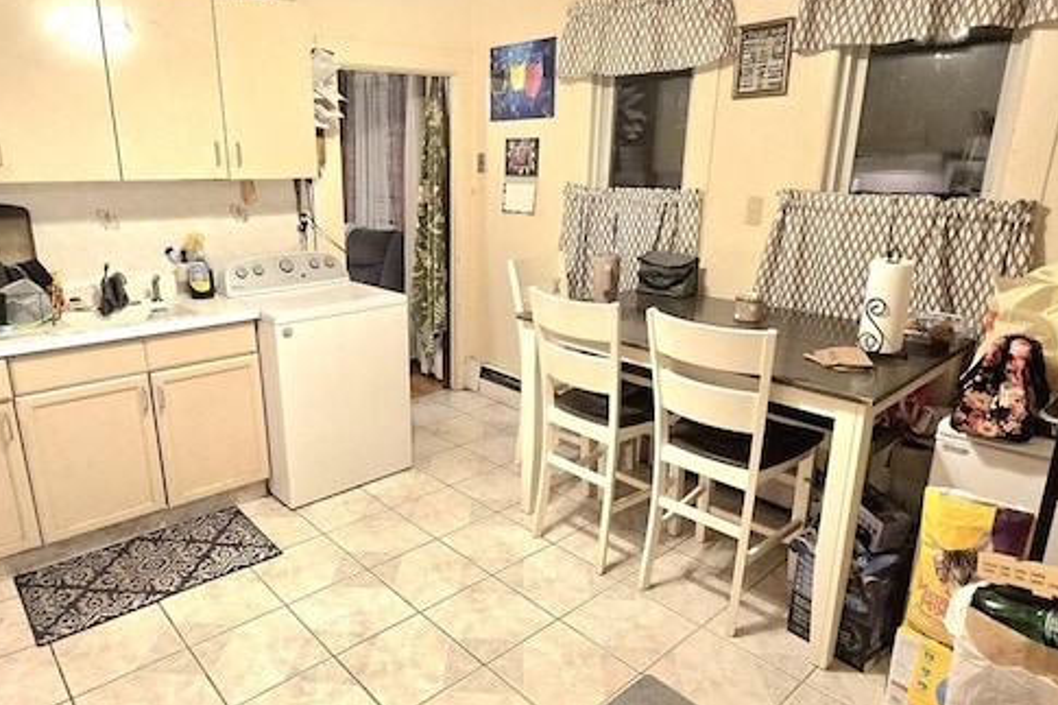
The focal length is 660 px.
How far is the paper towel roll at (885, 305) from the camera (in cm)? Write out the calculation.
Endpoints: (893, 256), (878, 354)
Actual size: about 32.5 cm
Size in pixels = sqrt((893 - 878)^2 + (354 - 256)^2) = 99 px
Depth = focal length * actual size / size in pixels = 660 * 32.5 / 99 = 216.7 cm
